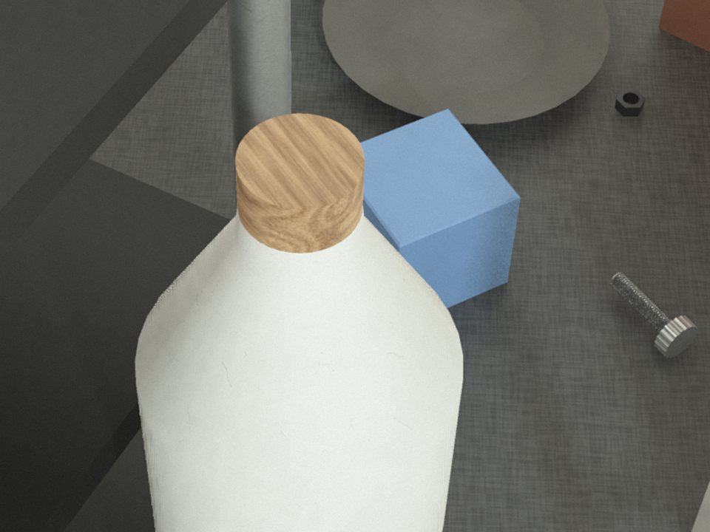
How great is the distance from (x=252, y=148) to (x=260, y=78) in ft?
0.407

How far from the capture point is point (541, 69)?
84.1 centimetres

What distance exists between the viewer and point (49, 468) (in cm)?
51.6

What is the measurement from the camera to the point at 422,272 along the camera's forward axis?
71.8cm

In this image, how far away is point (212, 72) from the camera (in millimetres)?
843

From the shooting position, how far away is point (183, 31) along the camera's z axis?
0.456 metres

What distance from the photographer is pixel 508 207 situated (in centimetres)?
71.5

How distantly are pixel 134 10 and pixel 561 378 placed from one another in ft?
1.111

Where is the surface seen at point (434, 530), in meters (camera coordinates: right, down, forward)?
(0.023, 0.076, 0.476)

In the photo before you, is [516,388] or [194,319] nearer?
[194,319]

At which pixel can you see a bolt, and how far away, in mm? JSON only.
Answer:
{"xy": [668, 329], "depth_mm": 725}

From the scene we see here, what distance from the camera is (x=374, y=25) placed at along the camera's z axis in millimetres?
858

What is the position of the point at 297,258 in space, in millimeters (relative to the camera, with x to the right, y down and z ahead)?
(-13, -2, 388)

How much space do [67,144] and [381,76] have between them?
42.0 cm

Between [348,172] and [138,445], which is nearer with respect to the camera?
[348,172]

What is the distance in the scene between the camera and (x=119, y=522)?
659 mm

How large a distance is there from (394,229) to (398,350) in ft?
0.946

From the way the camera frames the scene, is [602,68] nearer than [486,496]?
No
